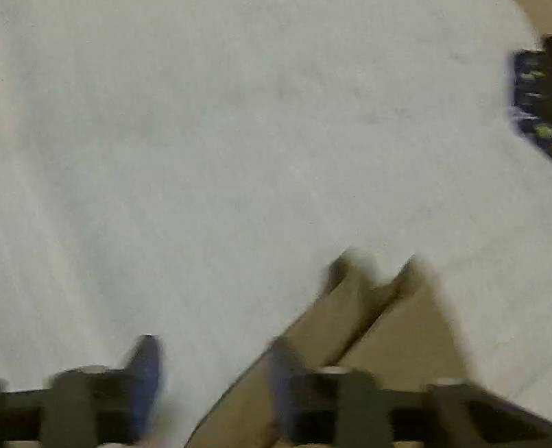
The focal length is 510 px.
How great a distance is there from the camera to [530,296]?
0.472 meters

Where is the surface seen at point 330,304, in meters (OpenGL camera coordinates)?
(0.031, -0.046, -0.291)

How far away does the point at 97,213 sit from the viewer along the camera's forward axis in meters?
0.245

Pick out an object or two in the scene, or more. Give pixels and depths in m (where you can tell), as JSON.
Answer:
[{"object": "tan folded garment", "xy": [401, 334]}, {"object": "white bed sheet", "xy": [22, 59], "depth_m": 0.251}]

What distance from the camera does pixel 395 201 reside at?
15.42 inches

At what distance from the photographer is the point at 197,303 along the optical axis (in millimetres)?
259

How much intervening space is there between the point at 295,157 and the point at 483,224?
0.222 metres

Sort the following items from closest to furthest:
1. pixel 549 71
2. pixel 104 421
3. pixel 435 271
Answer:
pixel 104 421
pixel 435 271
pixel 549 71

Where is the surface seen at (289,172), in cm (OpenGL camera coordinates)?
(0.9, 3.4, -33.6)

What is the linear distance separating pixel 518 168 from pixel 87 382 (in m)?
0.589

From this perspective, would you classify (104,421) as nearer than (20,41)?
Yes

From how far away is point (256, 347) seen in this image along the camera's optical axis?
0.268 meters

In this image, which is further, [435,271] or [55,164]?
[435,271]

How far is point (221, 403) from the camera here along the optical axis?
239mm

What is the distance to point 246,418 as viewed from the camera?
0.240m

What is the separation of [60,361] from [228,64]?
228 millimetres

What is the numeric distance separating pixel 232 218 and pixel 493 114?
0.441 m

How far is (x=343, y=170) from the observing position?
14.52 inches
